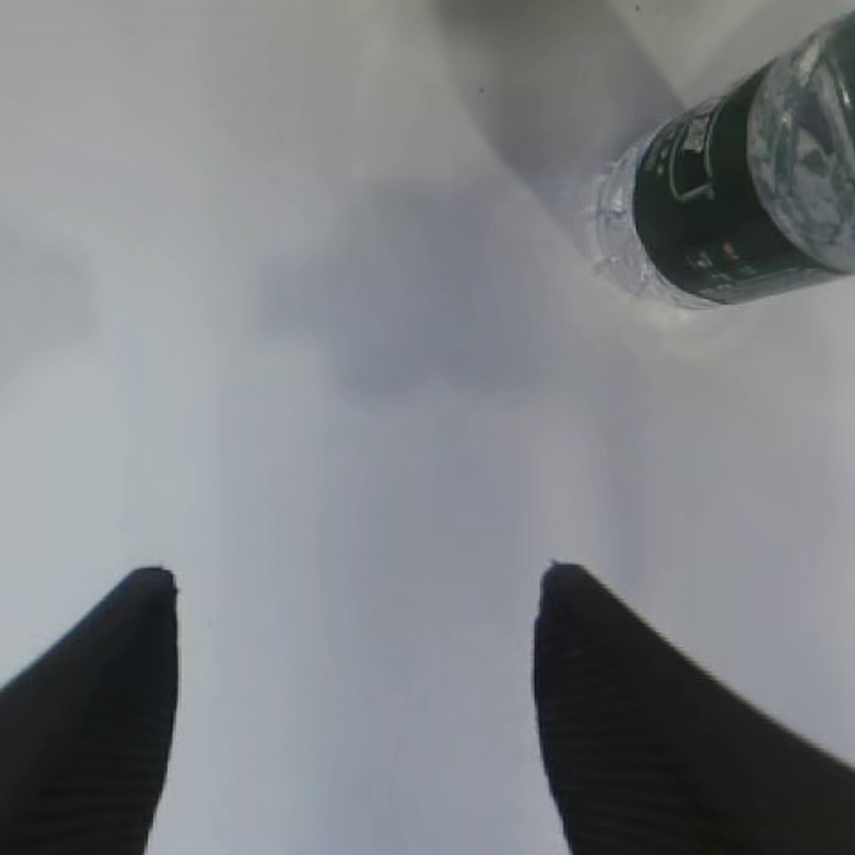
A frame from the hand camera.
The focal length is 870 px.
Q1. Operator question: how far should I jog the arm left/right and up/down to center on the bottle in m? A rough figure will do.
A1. 0.09 metres right, 0.05 metres up.

